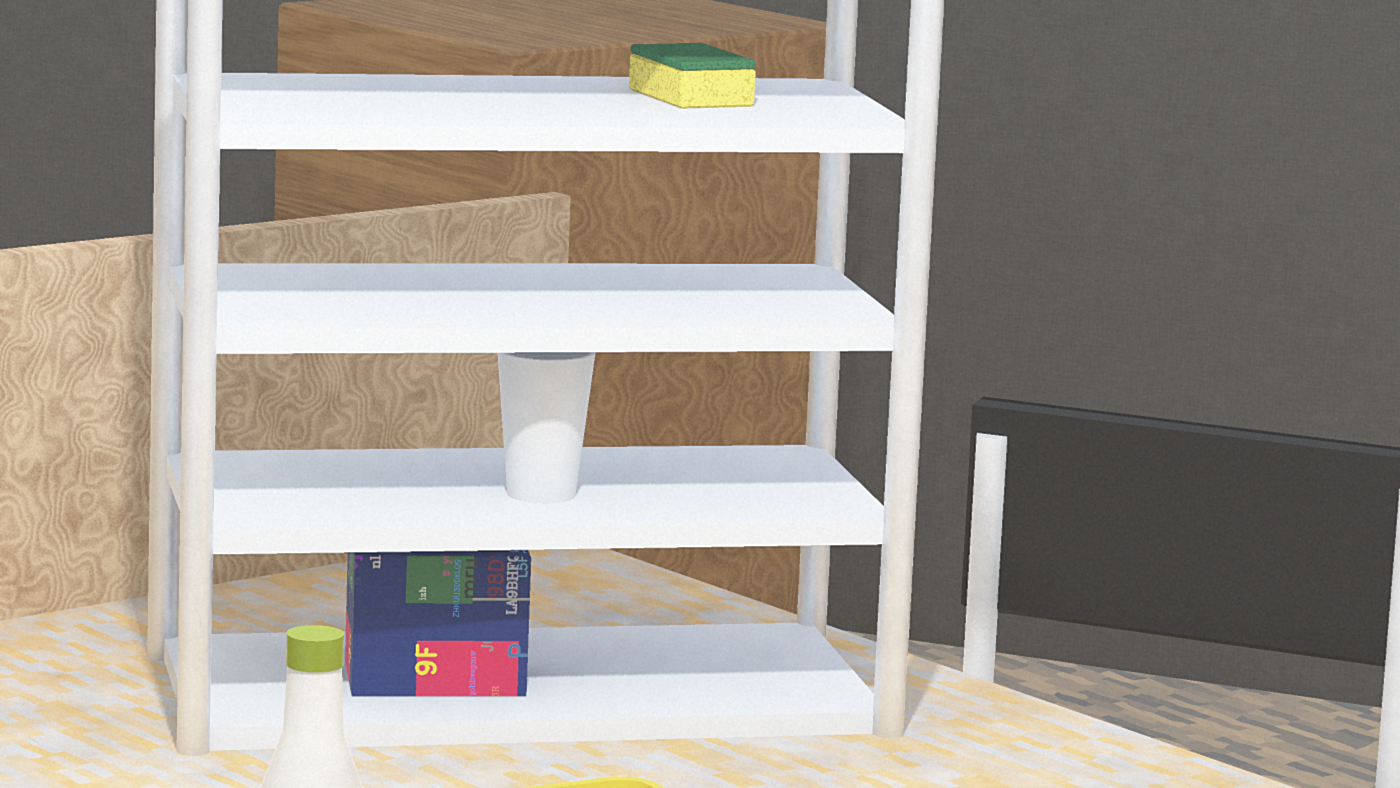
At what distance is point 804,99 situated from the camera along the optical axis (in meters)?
2.837

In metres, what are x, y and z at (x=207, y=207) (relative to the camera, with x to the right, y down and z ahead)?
(-0.311, -0.118, 2.630)

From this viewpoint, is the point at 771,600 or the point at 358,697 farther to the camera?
the point at 771,600

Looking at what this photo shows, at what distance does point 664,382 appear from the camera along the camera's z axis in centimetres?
493.5

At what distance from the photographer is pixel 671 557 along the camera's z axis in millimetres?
4997

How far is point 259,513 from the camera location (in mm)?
2737

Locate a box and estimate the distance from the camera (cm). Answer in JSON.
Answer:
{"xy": [438, 623], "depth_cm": 279.4}

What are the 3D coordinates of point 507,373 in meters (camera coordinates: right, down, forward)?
(-0.129, -0.014, 2.780)

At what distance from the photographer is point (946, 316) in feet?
19.375

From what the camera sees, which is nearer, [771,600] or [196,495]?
[196,495]

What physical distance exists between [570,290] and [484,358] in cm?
42.1

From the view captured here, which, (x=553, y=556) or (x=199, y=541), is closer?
(x=199, y=541)

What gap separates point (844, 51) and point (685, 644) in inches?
17.11

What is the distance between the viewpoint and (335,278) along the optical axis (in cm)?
283.9

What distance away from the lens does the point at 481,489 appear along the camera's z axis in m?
2.826

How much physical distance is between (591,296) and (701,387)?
2.162 metres

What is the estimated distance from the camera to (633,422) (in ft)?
16.125

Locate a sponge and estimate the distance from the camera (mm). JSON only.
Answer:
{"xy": [692, 75], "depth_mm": 2769}

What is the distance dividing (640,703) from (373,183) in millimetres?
2178
